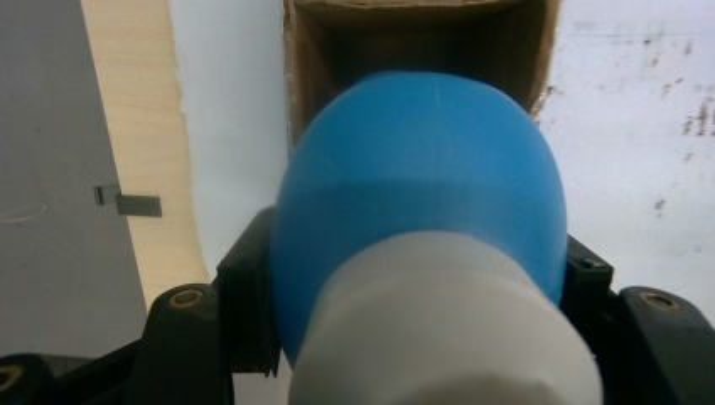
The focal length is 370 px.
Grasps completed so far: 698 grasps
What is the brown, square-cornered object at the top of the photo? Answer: A cardboard box
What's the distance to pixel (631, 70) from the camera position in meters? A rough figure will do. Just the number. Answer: 0.28
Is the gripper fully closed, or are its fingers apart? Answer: Open, with its fingers apart
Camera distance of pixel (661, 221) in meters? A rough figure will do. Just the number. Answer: 0.32
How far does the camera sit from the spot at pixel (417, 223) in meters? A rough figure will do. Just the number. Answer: 0.07
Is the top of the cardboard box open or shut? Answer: Open
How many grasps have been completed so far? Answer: 698 grasps
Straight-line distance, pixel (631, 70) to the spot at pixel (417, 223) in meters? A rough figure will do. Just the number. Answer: 0.32
